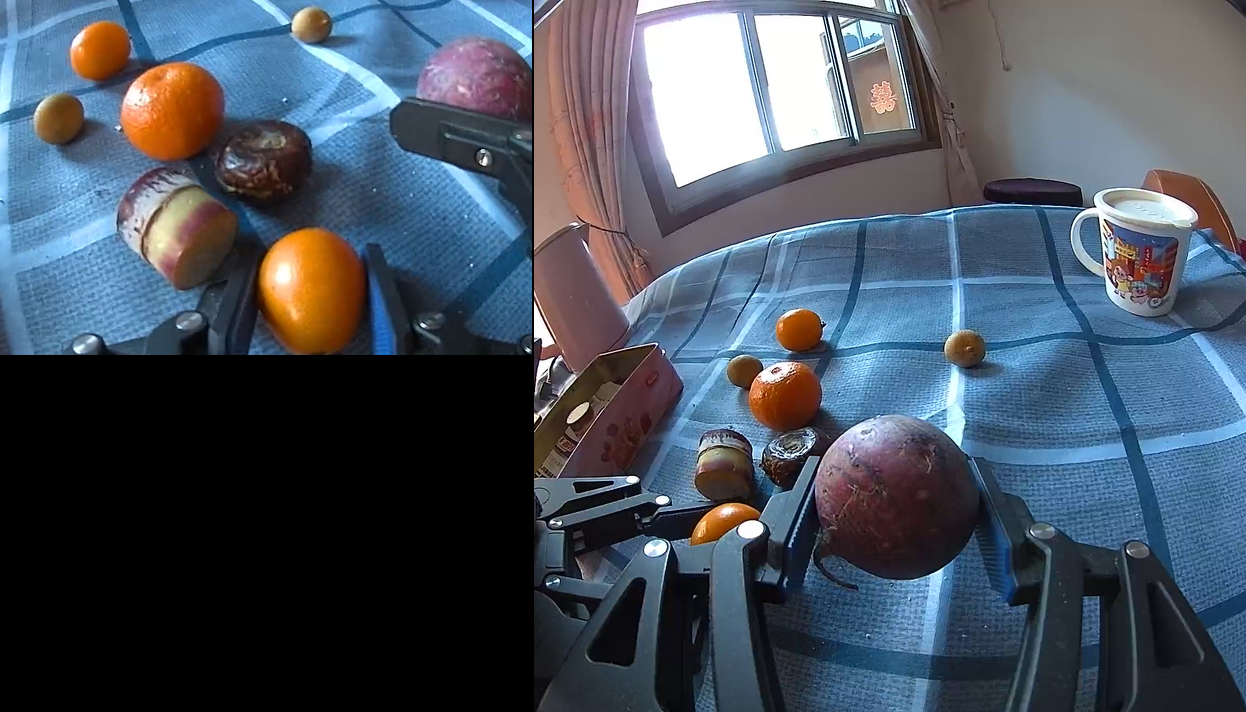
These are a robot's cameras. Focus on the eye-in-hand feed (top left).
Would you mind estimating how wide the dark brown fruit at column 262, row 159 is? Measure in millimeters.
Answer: 36 mm
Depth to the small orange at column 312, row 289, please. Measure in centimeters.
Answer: 9 cm
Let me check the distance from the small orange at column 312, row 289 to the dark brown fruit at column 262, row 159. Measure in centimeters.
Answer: 6 cm
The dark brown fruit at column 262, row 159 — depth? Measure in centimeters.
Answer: 13 cm
